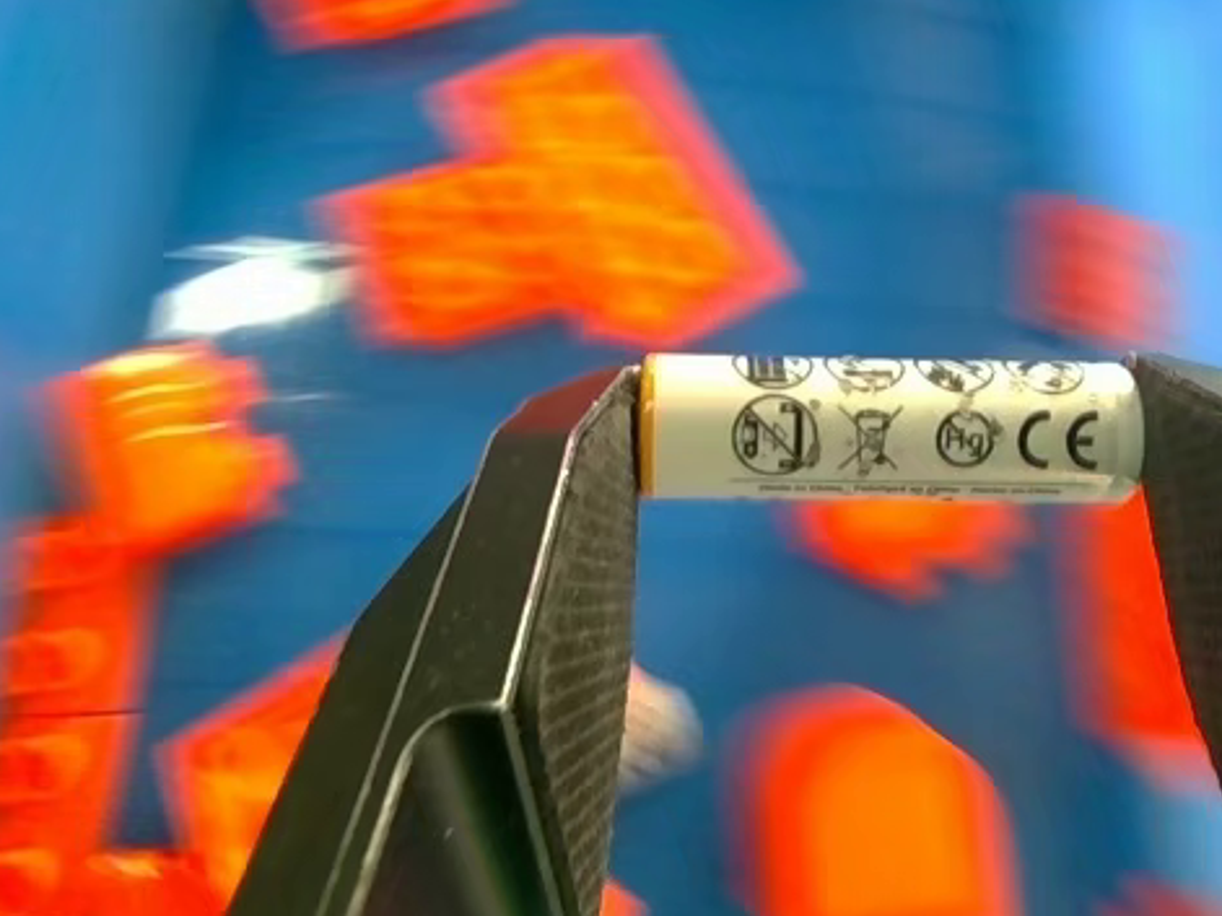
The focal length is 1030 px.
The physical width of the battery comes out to 13 millimetres.
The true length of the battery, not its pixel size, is 48 millimetres.
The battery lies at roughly 95 millimetres from the camera.
